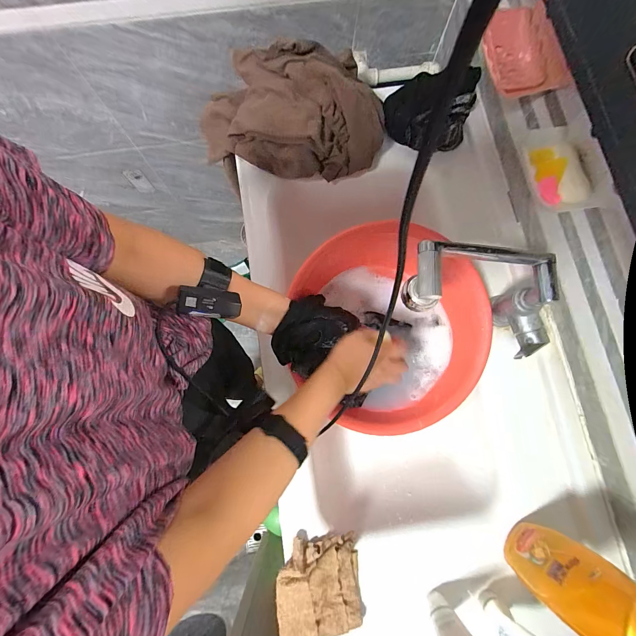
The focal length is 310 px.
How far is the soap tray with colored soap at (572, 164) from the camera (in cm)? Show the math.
Edges: (523, 167), (607, 167)
True size: about 11.7 cm
Size in pixels = 607 - 523 = 84 px
Distance = focal length * true size / size in pixels = 310 * 11.7 / 84 = 43.2 cm
